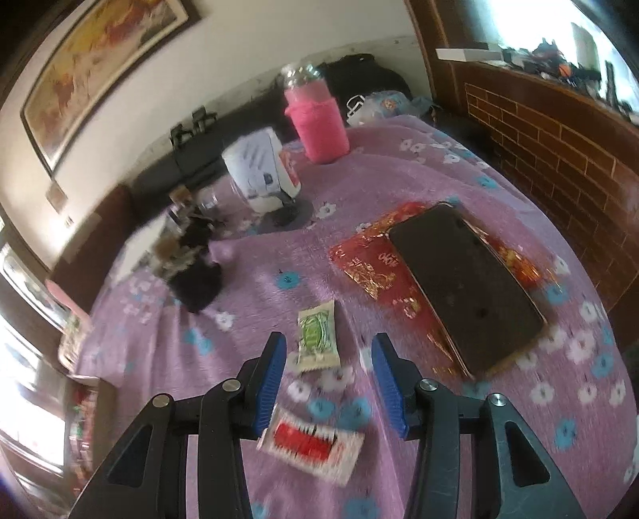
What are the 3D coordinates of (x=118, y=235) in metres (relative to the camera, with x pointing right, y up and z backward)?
(-1.406, 0.262, -1.211)

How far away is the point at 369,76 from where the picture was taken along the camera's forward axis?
100.4 centimetres

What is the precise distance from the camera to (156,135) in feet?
3.90

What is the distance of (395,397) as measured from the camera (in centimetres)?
7.7

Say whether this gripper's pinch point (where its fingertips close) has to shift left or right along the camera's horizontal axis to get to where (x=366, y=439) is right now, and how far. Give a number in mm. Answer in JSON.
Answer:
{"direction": "right", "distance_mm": 26}

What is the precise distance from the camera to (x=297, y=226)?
29.8 centimetres

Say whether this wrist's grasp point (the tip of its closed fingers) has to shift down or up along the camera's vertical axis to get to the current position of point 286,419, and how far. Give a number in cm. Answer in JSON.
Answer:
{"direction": "down", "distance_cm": 7.1}

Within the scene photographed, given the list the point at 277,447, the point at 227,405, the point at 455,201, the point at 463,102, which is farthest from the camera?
the point at 463,102

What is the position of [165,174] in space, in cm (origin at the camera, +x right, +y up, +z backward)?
(-101.5, 63.4, -122.2)

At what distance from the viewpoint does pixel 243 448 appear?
0.16 m

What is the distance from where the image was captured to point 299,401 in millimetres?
168

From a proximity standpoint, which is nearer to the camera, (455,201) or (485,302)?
(485,302)

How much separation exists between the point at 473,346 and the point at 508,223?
4.92 inches

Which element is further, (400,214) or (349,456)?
(400,214)

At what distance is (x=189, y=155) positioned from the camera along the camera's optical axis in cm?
118.1

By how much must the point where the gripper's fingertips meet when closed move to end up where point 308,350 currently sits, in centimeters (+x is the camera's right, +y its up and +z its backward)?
(-1.5, -2.3, -5.5)

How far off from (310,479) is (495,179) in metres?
0.36

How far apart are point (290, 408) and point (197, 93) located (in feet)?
5.64

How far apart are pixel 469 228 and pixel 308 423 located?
21.0 centimetres

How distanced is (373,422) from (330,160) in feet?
1.24

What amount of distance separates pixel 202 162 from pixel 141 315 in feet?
4.01

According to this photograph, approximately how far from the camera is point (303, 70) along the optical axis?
0.28 meters

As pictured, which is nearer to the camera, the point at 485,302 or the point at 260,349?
the point at 485,302

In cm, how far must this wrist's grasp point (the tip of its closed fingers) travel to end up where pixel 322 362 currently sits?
5.5

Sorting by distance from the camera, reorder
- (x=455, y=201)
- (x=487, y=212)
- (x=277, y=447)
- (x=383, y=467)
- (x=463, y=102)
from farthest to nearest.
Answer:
(x=463, y=102) > (x=455, y=201) > (x=487, y=212) > (x=277, y=447) > (x=383, y=467)

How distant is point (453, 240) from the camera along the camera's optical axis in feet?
0.64

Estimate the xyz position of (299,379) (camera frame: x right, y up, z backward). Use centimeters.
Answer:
(-2.1, -8.3, -18.1)
